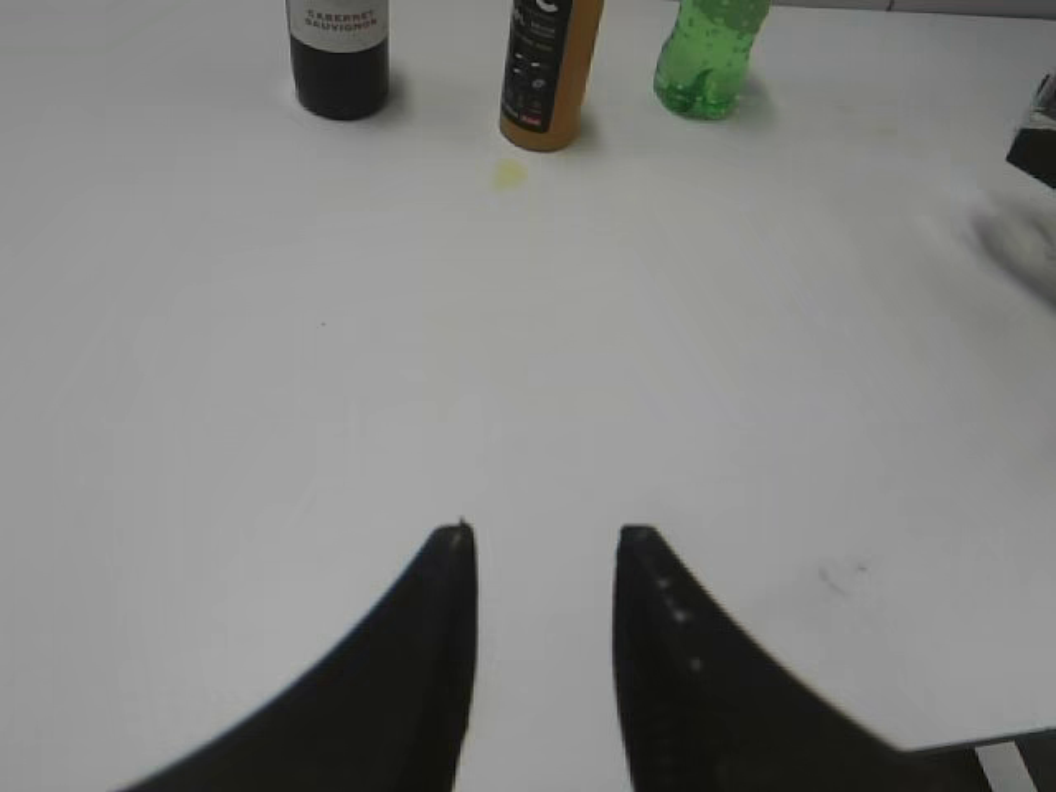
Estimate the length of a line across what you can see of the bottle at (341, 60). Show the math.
Real size ≈ 5.6 cm
Edge pixels: (292, 60), (386, 60)
Apparent size = 386 − 292 = 94 px
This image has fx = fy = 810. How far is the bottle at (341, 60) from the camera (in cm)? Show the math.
Distance from the camera = focal length × real size ÷ apparent size = 810 × 5.6 ÷ 94 = 48.3 cm
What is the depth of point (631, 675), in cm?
10.2
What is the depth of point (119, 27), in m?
0.568
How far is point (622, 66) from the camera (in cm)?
59.8
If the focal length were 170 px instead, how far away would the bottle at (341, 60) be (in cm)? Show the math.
Distance from the camera = focal length × real size ÷ apparent size = 170 × 5.6 ÷ 94 = 10.1 cm
